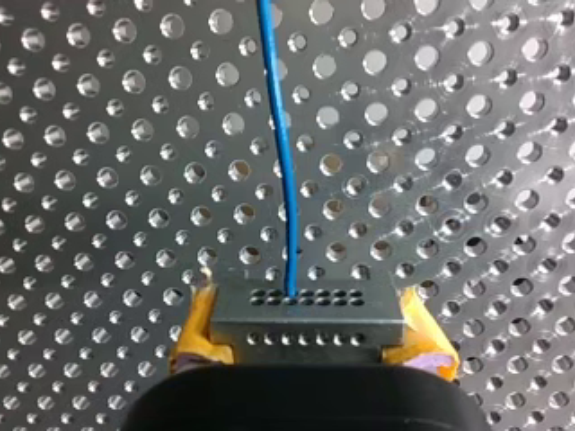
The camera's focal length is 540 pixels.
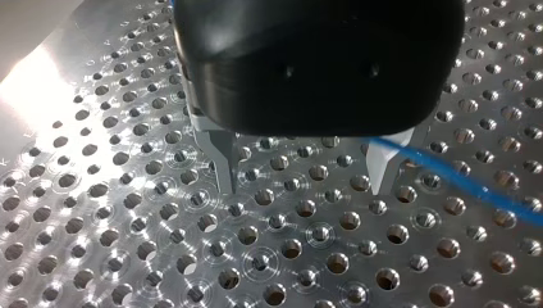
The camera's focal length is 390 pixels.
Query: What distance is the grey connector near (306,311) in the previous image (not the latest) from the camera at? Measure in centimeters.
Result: 11.4 cm
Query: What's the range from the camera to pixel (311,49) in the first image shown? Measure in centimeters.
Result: 21.7 cm
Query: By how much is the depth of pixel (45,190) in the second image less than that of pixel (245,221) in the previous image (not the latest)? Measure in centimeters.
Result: 4.8 cm
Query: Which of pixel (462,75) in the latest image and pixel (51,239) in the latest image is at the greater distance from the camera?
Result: pixel (462,75) in the latest image
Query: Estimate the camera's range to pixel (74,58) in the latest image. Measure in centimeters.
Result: 25.4 cm
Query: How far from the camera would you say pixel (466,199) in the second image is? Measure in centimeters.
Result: 17.0 cm
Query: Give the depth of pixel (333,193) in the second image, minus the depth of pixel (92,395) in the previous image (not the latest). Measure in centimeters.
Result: -10.6 cm
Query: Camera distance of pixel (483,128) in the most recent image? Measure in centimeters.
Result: 18.9 cm
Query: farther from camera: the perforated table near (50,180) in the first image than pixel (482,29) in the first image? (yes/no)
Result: yes
